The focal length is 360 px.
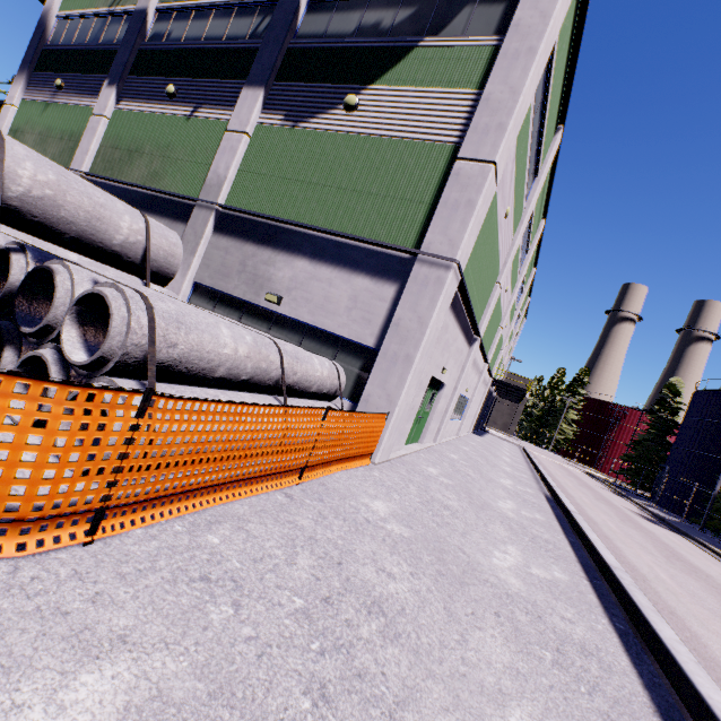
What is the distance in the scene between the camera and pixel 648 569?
9.43 meters

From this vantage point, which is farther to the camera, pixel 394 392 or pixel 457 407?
pixel 457 407

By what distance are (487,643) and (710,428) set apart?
4203cm

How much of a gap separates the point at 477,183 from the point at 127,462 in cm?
884

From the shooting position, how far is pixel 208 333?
474 cm

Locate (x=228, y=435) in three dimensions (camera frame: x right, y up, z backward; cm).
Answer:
(-135, -77, -371)

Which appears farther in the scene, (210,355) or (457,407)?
(457,407)

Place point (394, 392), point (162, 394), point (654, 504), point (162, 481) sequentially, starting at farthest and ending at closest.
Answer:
point (654, 504)
point (394, 392)
point (162, 481)
point (162, 394)

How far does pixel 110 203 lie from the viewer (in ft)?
29.4

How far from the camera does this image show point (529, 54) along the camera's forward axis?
8.54 m

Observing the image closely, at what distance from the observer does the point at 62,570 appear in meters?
2.47

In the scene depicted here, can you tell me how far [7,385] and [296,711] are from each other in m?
2.64

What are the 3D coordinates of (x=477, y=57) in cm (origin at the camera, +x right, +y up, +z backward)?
(301, 778, -927)

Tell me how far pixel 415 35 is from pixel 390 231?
233 inches

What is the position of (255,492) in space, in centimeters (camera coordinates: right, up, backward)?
(-131, -165, -453)

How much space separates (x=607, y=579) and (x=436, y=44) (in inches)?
527

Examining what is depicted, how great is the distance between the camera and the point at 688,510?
31.9 m

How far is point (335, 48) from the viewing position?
36.4 feet

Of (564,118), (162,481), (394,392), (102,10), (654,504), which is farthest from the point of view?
(654,504)

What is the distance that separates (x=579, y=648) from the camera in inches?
186

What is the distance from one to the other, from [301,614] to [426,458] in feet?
30.5

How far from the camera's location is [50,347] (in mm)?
4182

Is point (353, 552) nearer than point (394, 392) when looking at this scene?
Yes
